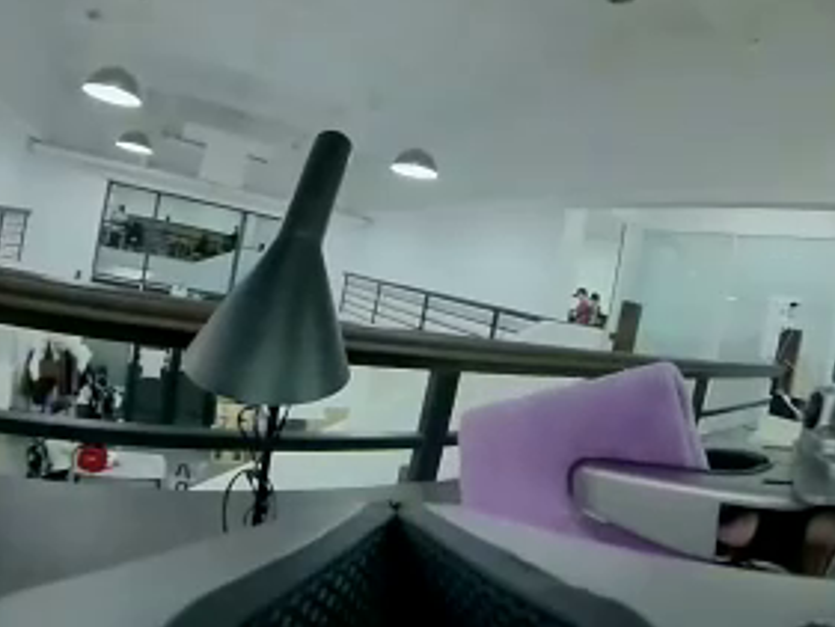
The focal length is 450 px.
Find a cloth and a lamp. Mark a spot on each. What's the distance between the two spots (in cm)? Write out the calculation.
Cloth: pixel (572, 432), depth: about 20.9 cm
Lamp: pixel (280, 319), depth: about 36.2 cm
Difference across the image: about 18.9 cm
Depth difference = 36.2 - 20.9 = 15.3 cm
Distance = sqrt(difference across the image^2 + depth difference^2) = sqrt(18.9^2 + 15.3^2) = 24.3 cm
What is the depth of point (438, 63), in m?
4.159
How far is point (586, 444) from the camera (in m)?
0.204
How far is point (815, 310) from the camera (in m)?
3.290
